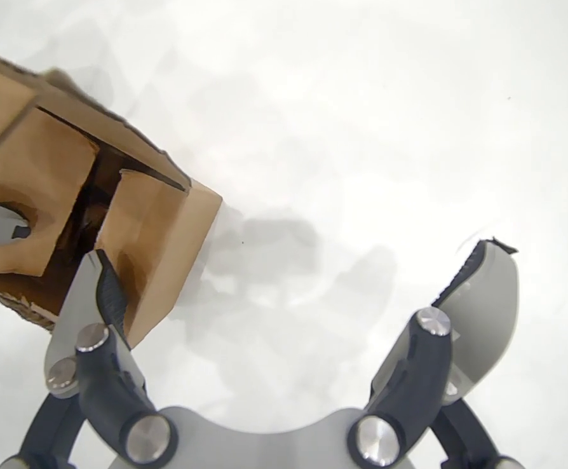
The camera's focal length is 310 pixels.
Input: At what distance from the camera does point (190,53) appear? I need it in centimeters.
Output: 18.0
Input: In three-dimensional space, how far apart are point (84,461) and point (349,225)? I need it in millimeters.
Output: 248
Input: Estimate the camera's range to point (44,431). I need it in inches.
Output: 2.6
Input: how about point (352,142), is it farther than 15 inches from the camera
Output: no
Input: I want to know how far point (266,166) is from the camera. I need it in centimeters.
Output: 18.8
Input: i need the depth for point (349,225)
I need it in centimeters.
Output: 19.4
